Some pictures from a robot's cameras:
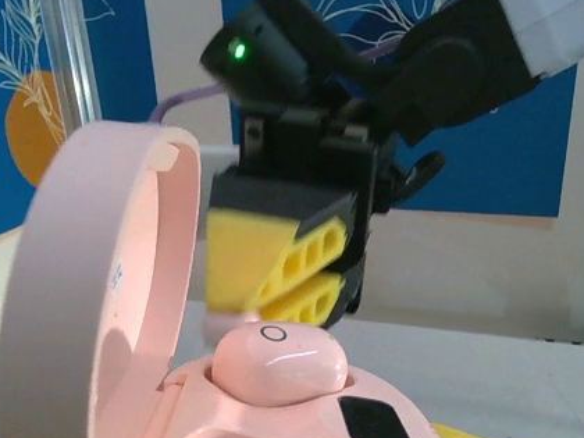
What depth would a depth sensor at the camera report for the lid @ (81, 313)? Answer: 50mm
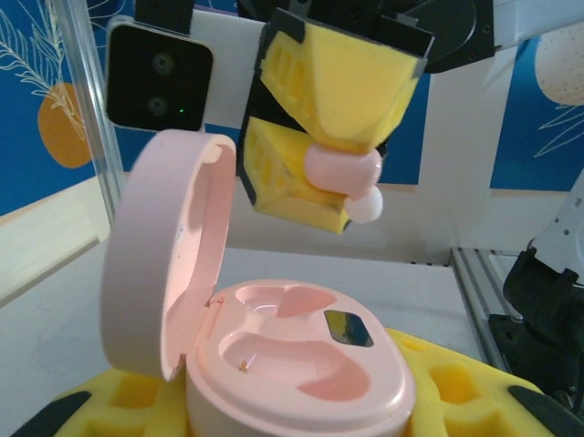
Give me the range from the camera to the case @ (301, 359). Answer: 75mm
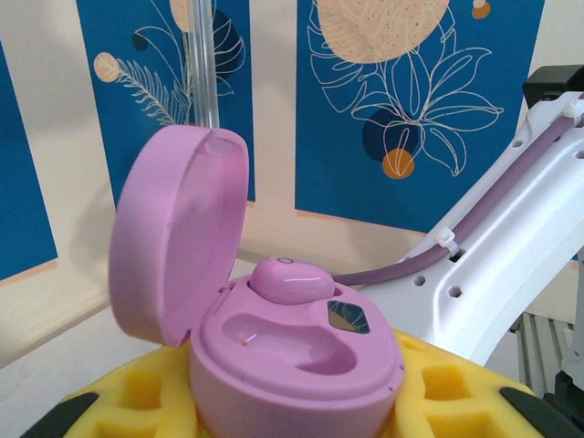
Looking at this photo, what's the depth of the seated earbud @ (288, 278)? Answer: 83mm
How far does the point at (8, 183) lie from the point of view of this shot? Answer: 533mm
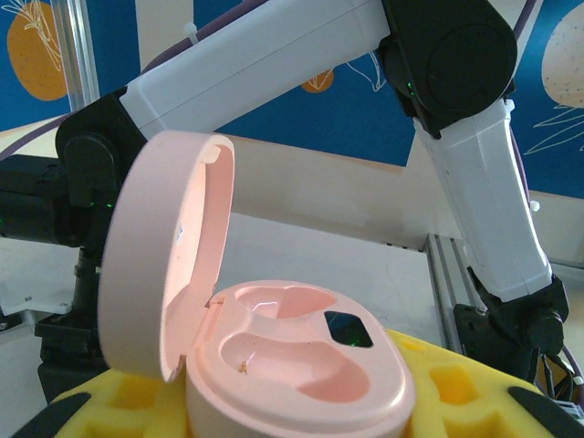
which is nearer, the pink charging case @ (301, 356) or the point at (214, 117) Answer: the pink charging case @ (301, 356)
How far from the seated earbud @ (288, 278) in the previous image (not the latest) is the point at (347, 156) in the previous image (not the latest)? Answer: 694mm
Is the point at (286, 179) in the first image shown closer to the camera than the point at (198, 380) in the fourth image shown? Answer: no
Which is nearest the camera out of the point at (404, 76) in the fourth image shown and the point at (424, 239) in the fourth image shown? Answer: the point at (404, 76) in the fourth image shown
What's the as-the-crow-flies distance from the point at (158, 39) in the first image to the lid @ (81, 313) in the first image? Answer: 761mm
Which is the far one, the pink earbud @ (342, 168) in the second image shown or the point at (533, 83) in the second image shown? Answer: the point at (533, 83) in the second image shown
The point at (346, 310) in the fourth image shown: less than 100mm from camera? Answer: yes
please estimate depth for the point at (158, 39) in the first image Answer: 751mm
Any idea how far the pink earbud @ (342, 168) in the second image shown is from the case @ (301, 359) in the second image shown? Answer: 48mm
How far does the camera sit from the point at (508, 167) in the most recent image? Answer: 273mm
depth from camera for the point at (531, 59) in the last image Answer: 542mm
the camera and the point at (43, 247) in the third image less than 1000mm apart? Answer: yes
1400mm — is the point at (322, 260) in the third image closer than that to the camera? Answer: yes
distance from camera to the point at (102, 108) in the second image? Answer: 732mm
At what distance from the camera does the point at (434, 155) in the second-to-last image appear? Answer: 670mm
